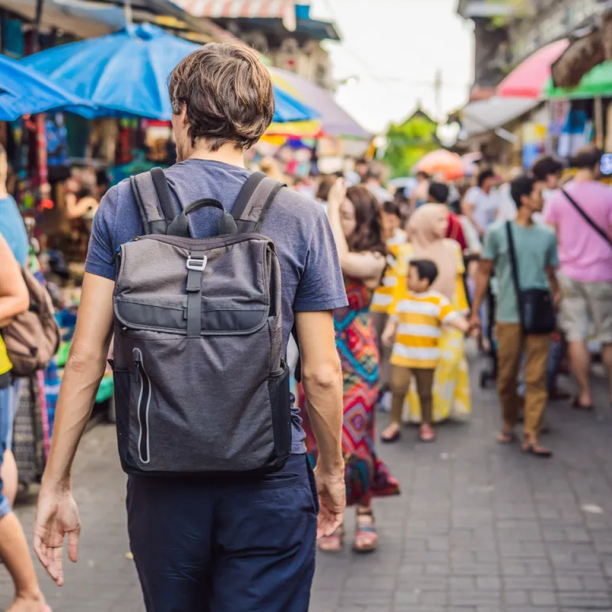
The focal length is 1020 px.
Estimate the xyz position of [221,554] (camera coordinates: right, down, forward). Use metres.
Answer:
(-0.21, 0.60, 2.46)

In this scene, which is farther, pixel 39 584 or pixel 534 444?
pixel 534 444

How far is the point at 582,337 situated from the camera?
8816 millimetres

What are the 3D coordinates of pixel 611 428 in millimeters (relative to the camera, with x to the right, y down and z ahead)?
(2461, 990, 8198)

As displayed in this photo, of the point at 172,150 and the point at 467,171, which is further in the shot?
the point at 467,171

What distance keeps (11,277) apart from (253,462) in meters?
2.16

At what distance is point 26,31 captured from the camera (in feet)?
28.6

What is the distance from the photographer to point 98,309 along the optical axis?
2466 millimetres

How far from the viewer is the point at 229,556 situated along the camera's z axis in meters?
2.44

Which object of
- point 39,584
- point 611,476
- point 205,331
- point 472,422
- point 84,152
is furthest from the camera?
point 84,152

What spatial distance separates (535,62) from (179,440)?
10228mm

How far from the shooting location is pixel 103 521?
5911 mm

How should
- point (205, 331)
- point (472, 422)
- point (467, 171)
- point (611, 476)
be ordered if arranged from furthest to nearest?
point (467, 171) → point (472, 422) → point (611, 476) → point (205, 331)

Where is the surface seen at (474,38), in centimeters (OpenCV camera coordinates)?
(959, -1527, 5809)

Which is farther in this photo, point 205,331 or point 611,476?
point 611,476

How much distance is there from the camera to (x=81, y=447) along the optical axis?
7614 millimetres

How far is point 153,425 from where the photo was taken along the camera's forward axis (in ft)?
7.37

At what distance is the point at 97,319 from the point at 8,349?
8.62ft

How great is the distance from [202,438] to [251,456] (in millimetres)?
125

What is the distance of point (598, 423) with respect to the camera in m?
8.40

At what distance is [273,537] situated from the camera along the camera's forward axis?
2445 millimetres

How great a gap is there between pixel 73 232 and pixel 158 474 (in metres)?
7.99

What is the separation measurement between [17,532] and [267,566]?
2.02 m
